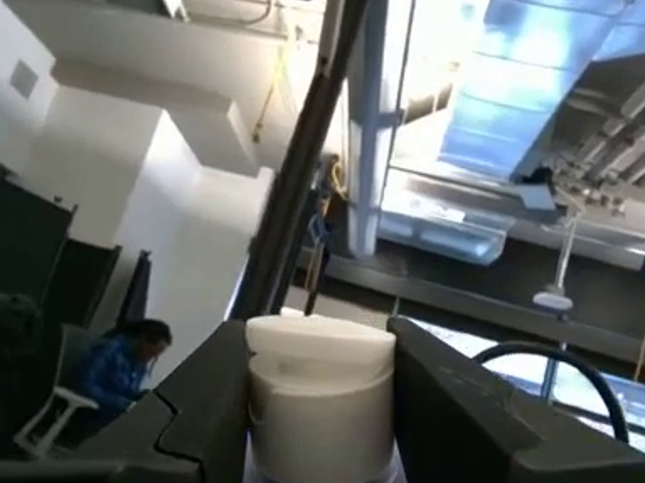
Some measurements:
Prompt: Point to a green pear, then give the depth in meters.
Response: Not in the image.

Prompt: What's the distance from my viewpoint to the point at (73, 411)? Answer in meters.
Response: 2.73 m.

Prompt: which one is more distant the point at (487, 51) or the point at (223, 5)
Response: The point at (223, 5).

Prompt: Is it the case that the point at (202, 140) is closer to the camera than the white cap?
Response: No.

